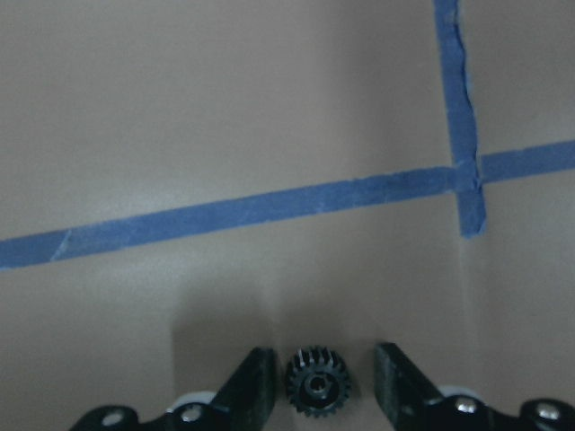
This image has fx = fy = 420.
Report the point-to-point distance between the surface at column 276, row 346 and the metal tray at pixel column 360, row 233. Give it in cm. no metal tray visible
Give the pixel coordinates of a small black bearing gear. column 316, row 389
